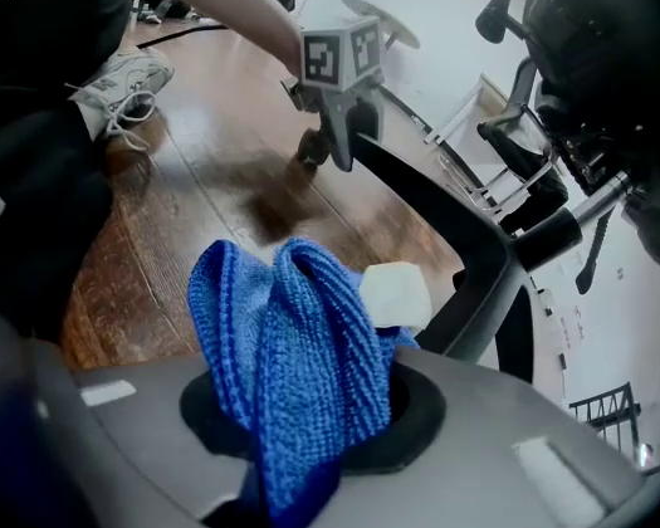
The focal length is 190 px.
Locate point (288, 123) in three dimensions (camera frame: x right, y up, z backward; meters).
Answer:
(-0.093, 0.322, -0.361)

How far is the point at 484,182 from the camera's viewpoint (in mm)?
1889

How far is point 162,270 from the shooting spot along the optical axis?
140 millimetres

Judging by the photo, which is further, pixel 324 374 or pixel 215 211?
pixel 215 211

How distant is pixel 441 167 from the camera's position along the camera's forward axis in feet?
3.777

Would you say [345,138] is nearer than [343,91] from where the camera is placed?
No

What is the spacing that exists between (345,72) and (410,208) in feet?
1.261

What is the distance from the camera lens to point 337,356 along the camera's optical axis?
2.77 inches

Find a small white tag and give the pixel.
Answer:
(395, 297)

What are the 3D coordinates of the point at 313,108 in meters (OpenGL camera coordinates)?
(-0.021, 0.229, -0.226)

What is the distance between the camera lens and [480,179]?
1894 millimetres

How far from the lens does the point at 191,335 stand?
136 millimetres

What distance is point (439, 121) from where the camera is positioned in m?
1.774

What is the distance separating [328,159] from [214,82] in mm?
379

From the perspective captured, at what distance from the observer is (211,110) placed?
257 millimetres

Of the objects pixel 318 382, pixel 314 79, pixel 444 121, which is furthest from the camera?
pixel 444 121

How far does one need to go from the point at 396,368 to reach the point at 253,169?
292 millimetres

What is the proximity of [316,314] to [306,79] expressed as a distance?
0.835ft

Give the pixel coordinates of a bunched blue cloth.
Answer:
[283,352]
